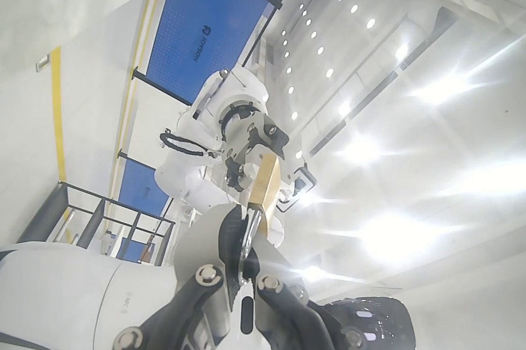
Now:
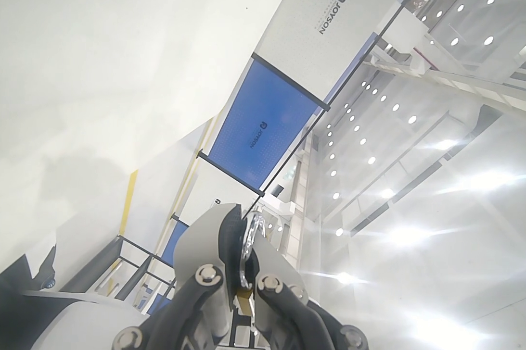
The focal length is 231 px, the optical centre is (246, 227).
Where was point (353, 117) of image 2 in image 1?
[309, 21]
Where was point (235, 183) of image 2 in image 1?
[184, 107]
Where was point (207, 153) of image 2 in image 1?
[144, 71]
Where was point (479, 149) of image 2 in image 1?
[433, 56]
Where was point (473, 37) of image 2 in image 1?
out of view
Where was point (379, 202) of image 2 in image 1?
[337, 119]
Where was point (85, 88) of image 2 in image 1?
out of view
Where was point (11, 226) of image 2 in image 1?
out of view
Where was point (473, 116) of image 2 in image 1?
[430, 19]
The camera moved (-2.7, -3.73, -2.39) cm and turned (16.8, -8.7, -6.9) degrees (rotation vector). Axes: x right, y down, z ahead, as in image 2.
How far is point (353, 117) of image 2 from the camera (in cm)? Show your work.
Same point in image 1: (309, 21)
Lens distortion: too large to triangulate
Estimated depth ≈ 846.3 cm
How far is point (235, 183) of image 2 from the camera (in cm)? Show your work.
Same point in image 1: (184, 107)
Lens distortion: small
With the camera's turn undone = (184, 107) rotated by (-16.8, 8.7, 6.9) degrees = (234, 182)
Disparity in x = 234 - 235 = -1 px, too small to triangulate
Estimated depth ≈ 363.6 cm
